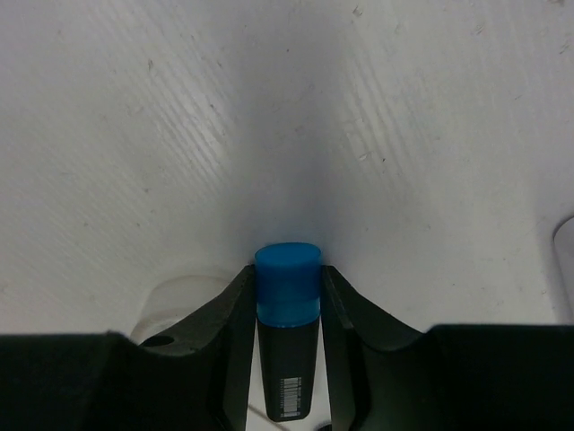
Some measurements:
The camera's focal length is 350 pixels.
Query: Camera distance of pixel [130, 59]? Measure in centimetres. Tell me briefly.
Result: The distance between the lens and pixel [130, 59] is 10.3 centimetres.
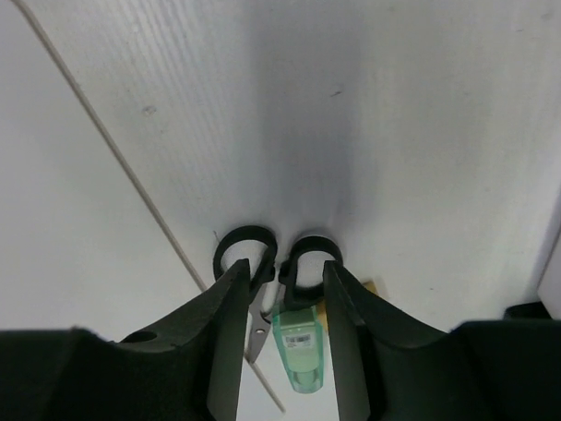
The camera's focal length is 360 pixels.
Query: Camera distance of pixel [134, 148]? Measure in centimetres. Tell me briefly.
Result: The distance between the lens and pixel [134, 148] is 13.2 centimetres.
